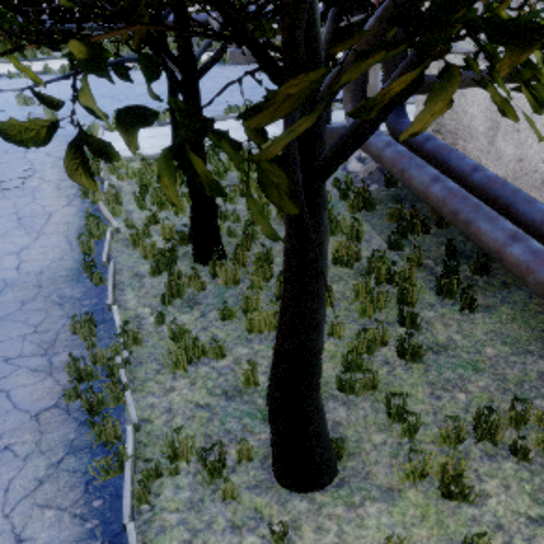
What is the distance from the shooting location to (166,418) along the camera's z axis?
7528 millimetres

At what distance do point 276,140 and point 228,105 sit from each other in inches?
728

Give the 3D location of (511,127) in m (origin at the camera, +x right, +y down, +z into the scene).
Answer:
(4.73, -2.78, 11.65)

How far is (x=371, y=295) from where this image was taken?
29.9 feet

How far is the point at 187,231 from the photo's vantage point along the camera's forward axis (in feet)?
40.9

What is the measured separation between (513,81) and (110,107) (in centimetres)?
1931

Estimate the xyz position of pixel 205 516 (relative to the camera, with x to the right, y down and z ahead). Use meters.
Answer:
(-0.68, 2.58, 6.08)

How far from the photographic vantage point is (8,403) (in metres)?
8.05

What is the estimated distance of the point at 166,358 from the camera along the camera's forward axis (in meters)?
8.66

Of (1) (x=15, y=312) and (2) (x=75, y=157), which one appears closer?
(2) (x=75, y=157)

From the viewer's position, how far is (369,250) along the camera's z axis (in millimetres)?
11303

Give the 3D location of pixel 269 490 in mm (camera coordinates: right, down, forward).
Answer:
(-20, 2408, 6310)

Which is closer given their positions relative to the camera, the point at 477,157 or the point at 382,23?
the point at 382,23

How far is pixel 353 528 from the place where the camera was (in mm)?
5758

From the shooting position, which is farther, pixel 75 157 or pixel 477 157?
pixel 477 157

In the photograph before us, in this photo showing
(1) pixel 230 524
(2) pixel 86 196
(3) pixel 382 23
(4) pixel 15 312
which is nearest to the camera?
(3) pixel 382 23

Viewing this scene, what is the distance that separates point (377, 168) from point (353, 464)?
947 centimetres

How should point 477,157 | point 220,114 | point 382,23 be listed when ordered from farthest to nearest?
point 220,114
point 477,157
point 382,23

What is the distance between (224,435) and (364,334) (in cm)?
237

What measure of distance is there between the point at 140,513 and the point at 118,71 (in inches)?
219

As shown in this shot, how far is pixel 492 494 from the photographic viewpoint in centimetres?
595

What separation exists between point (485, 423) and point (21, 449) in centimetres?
544

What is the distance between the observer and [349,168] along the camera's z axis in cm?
1532
